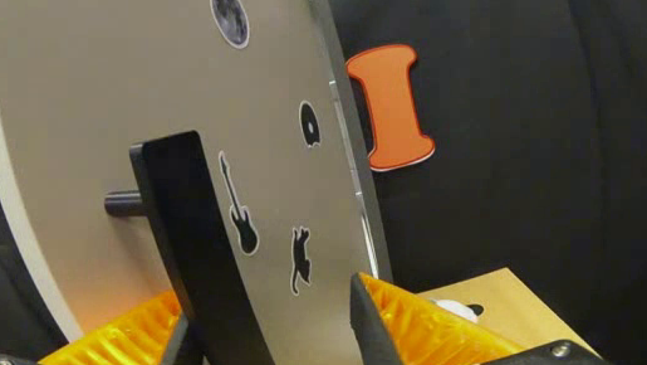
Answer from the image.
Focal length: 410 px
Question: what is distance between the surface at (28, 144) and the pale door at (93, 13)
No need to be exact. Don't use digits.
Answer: Seven centimetres.

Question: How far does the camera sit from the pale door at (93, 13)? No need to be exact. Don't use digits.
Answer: Twelve centimetres.

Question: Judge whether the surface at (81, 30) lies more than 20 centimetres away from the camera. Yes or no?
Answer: No.

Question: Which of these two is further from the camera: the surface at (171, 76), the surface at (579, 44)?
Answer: The surface at (579, 44).

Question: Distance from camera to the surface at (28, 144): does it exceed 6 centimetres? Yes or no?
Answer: Yes.

